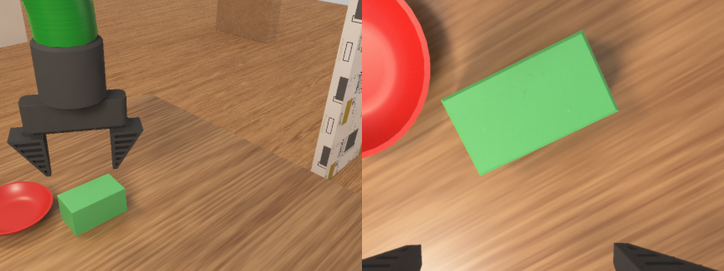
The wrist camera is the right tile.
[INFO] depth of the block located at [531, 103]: 19.3 cm
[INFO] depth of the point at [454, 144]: 23.6 cm
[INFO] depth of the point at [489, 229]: 24.5 cm
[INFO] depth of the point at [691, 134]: 24.0 cm
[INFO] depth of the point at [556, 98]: 19.3 cm
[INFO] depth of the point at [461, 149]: 23.6 cm
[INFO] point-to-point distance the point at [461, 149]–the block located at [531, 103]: 6.4 cm
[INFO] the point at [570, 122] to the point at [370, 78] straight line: 11.5 cm
